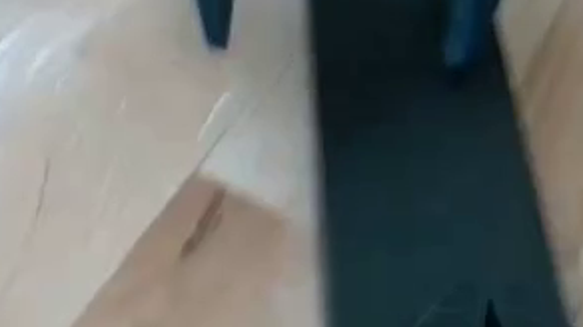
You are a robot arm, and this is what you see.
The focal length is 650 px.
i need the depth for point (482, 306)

Roughly 9.1 cm.

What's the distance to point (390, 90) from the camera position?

It's roughly 16.1 cm from the lens.

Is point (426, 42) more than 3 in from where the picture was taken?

yep

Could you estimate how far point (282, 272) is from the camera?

Depth: 14.0 cm.

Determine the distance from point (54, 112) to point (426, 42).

That's roughly 9.1 cm.

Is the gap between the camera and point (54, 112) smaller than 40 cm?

yep

